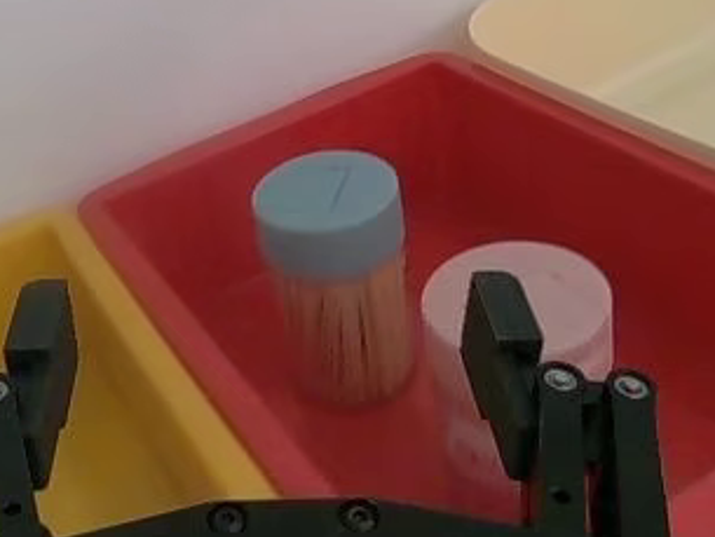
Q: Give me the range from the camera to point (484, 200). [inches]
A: 16.6
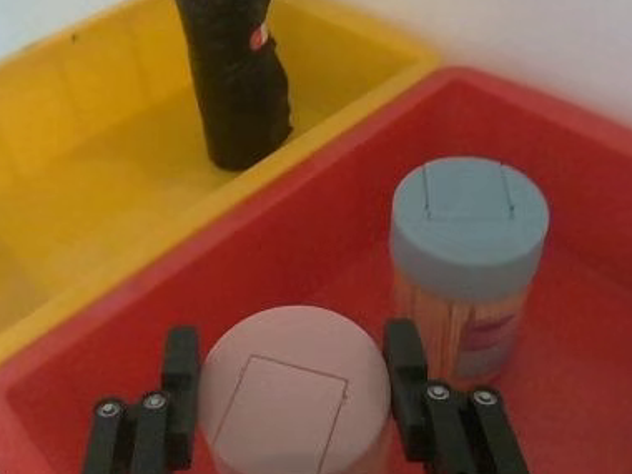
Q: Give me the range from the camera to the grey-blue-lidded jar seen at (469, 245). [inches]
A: 8.1
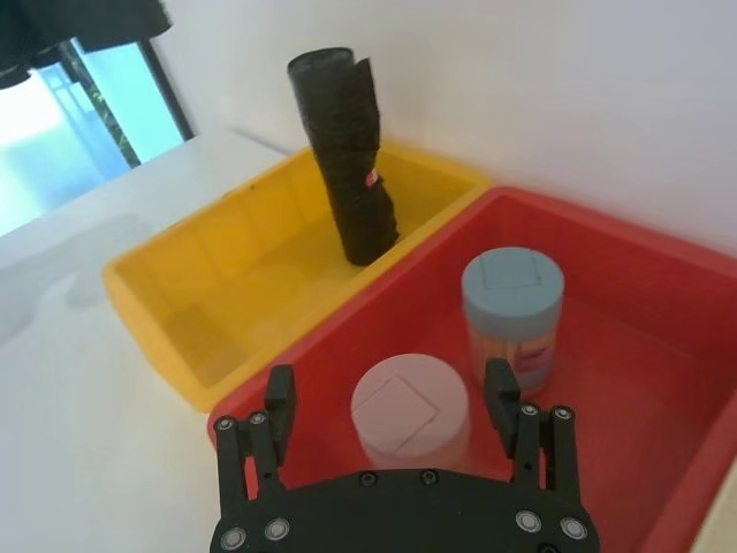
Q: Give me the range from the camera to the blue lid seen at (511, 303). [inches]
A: 8.9
